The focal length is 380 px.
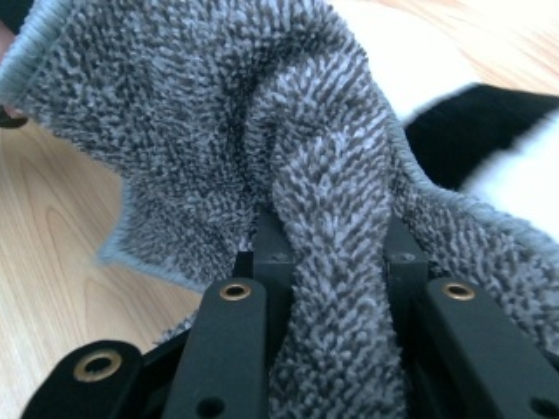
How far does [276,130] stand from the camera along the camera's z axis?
3.50 inches

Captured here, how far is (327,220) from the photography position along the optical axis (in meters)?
0.08

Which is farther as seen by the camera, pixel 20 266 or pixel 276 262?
pixel 20 266

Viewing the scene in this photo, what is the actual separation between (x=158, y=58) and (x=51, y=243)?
0.18 meters

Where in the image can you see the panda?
(533, 149)

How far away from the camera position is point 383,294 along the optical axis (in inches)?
2.95

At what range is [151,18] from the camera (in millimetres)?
85

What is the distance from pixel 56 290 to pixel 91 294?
2.0 centimetres

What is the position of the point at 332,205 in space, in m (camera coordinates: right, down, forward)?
(0.011, -0.001, 0.080)

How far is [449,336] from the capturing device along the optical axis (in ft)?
0.20

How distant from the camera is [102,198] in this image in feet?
0.78

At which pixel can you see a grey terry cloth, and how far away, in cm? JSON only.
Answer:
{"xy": [290, 175], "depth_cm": 8.5}

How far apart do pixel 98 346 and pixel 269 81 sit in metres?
0.06

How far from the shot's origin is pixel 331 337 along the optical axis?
0.233 feet

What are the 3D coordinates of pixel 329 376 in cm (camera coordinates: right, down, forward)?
(0.9, 3.1, 6.9)

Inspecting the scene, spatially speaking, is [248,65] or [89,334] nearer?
[248,65]

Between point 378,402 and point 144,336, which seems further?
point 144,336

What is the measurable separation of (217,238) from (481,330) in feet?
0.26

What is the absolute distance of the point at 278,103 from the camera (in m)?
0.09
